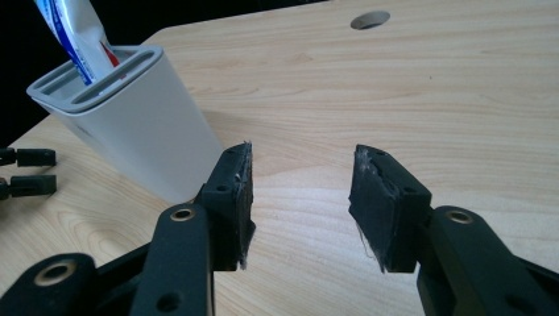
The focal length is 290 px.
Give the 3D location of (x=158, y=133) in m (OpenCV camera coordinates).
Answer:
(-0.087, -0.017, 0.207)

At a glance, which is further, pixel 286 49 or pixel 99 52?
pixel 286 49

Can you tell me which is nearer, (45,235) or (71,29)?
(71,29)

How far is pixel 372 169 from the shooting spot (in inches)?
3.43

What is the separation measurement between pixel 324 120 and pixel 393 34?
153 millimetres

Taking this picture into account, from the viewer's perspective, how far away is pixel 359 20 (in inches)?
15.44

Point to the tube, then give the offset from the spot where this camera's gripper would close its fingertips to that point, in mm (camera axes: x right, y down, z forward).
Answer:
(77, 33), offset (-163, -101, 104)

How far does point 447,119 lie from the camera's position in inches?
8.60

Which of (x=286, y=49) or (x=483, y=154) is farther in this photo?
(x=286, y=49)

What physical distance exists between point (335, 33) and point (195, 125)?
9.75 inches

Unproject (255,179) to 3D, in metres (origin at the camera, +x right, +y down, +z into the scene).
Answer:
(-0.020, 0.019, 0.245)

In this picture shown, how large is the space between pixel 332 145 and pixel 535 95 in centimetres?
14.9

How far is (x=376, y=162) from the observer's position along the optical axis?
0.09 meters

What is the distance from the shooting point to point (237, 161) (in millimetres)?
90

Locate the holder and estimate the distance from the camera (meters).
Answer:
[131,119], 0.189 meters

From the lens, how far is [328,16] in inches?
16.64

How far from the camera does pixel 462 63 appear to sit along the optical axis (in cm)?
25.6

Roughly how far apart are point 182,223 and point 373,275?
5.21 inches

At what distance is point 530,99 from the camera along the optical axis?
205mm
